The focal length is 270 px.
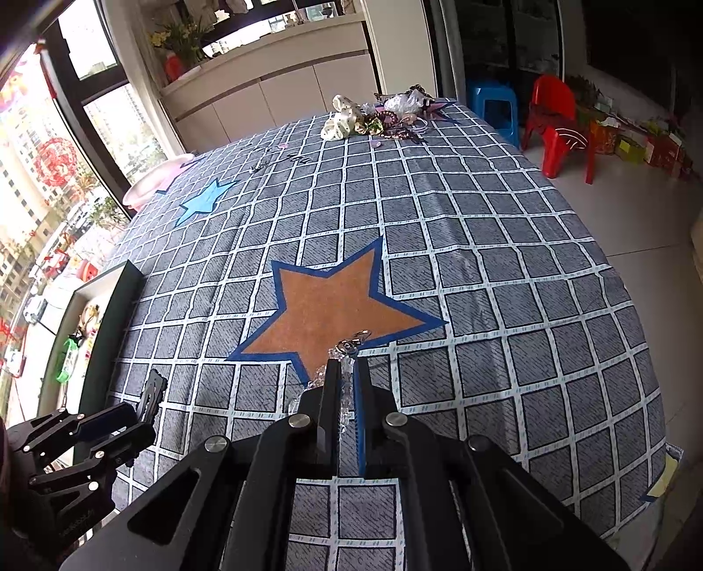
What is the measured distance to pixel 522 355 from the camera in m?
0.150

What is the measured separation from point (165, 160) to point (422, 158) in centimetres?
163.8

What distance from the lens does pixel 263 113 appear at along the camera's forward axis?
3.756 feet

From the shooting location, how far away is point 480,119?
1.223ft

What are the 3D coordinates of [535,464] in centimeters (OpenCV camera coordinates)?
(11.6, 9.9, 10.9)

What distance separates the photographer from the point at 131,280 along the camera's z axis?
0.291 meters

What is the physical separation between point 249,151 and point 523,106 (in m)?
1.569

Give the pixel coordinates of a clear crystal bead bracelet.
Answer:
(346, 351)

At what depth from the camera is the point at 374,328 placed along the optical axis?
7.44 inches

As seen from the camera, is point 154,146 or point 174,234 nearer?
point 174,234

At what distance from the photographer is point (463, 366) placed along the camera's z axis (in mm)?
158

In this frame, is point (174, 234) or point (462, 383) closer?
point (462, 383)

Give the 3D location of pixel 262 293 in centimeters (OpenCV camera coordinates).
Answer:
(-7.2, -0.6, 23.1)

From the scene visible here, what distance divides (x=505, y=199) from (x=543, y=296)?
13.0cm

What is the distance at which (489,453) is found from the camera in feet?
0.202

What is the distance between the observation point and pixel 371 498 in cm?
12.6

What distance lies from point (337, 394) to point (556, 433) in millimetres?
147

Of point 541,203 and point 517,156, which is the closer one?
point 541,203
